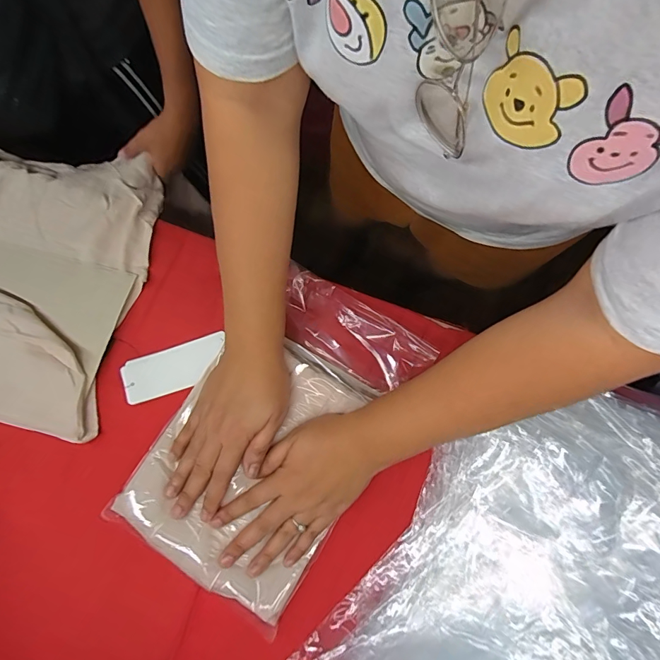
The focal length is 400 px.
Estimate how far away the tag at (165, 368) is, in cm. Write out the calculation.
Edges: (121, 378), (223, 344)
Actual size ≈ 12.7 cm
Size in pixels = sqrt((223 - 121)^2 + (378 - 344)^2) = 108 px
Depth = focal length * actual size / size in pixels = 400 * 12.7 / 108 = 47.0 cm
